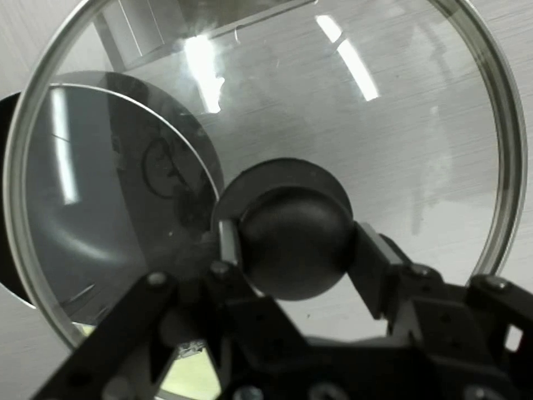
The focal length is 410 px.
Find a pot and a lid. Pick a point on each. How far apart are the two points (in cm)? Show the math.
Pot: pixel (145, 185), depth ≈ 20.6 cm
Lid: pixel (422, 93), depth ≈ 39.9 cm
Difference across the image ≈ 25.6 cm
Depth difference = 39.9 − 20.6 = 19.3 cm
Straight-line distance = √(difference across the image² + depth difference²) = √(25.6² + 19.3²) = 32.1 cm
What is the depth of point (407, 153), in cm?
42.4
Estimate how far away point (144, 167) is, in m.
0.204
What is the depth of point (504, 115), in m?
0.196
